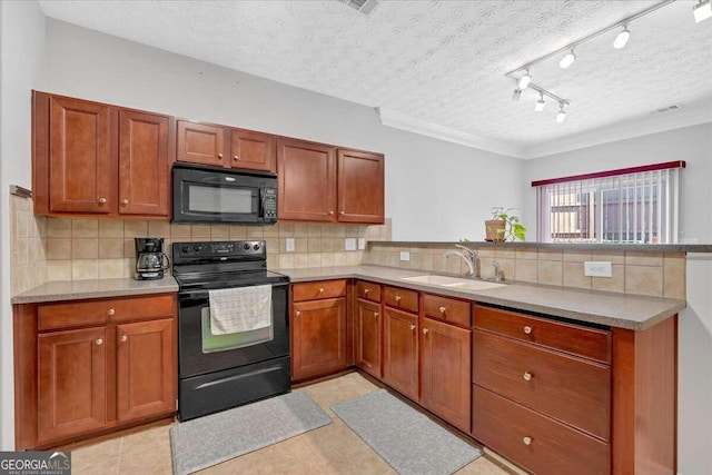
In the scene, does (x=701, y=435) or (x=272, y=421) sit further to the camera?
(x=272, y=421)

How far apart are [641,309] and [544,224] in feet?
14.9

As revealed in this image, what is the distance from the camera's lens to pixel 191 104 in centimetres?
273

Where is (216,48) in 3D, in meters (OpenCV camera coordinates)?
(-1.11, -1.50, 2.59)

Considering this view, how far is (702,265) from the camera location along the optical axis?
1.46 metres

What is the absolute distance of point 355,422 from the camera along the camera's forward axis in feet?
6.86

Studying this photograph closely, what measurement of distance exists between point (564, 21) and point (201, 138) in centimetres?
273

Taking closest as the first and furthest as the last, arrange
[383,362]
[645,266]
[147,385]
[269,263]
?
[645,266] < [147,385] < [383,362] < [269,263]

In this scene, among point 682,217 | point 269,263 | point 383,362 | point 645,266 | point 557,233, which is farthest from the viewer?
point 557,233

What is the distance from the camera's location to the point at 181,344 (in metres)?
2.08

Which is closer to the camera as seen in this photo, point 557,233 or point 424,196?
point 424,196

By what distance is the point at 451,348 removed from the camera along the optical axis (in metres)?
1.94

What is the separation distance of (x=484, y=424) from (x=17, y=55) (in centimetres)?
315

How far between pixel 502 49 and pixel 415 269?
77.1 inches

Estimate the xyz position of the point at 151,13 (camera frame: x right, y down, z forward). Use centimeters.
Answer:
(-138, -151, 220)

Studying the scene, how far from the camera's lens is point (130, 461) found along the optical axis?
1.75 m

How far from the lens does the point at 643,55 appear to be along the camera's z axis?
8.81ft

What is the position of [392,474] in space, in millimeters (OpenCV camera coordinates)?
(184, 1207, 1658)

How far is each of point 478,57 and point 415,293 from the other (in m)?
2.08

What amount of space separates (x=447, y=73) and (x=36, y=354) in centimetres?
359

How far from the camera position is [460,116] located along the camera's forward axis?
411 centimetres

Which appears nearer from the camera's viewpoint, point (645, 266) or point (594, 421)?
point (594, 421)

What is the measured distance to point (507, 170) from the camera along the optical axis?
5383 mm
